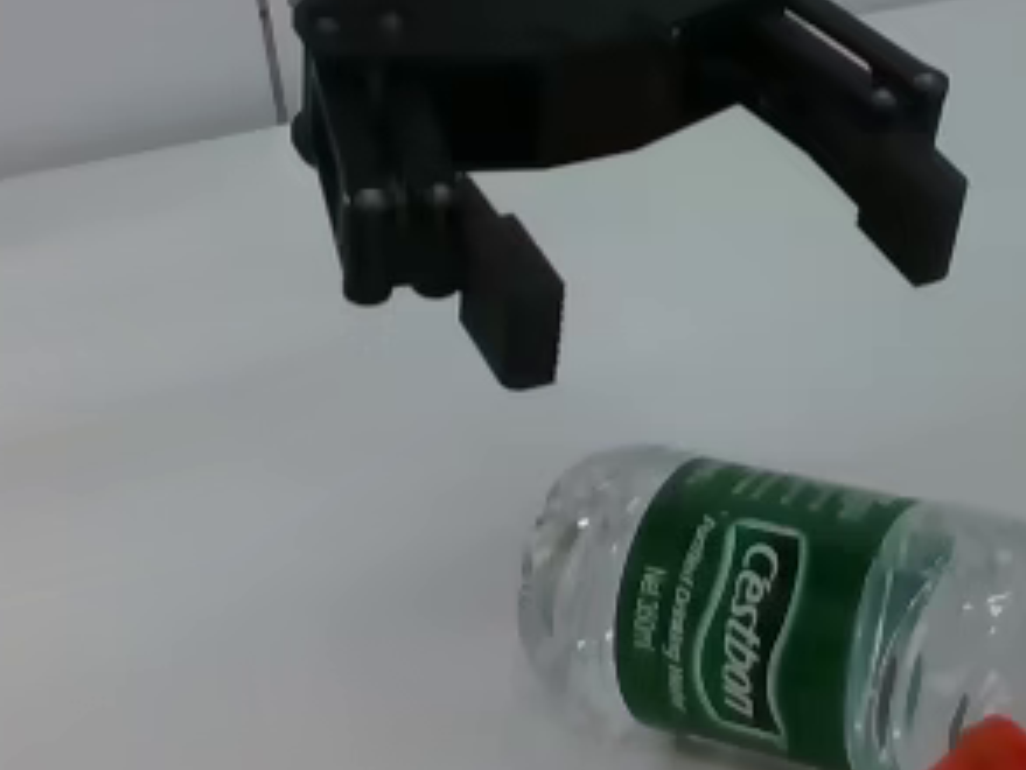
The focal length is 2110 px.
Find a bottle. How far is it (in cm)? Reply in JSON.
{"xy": [821, 624], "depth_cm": 42.1}
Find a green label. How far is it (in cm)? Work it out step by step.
Location: (751, 561)
Edges: (721, 741), (780, 474)
Size in pixels = sqrt((780 - 721)^2 + (741 - 474)^2) = 273 px
Physical size ≈ 5.6 cm
Distance from the camera = focal length * physical size / size in pixels = 2110 * 5.6 / 273 = 43.3 cm
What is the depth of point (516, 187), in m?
0.799
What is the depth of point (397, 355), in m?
0.671
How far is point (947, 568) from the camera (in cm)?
42.4
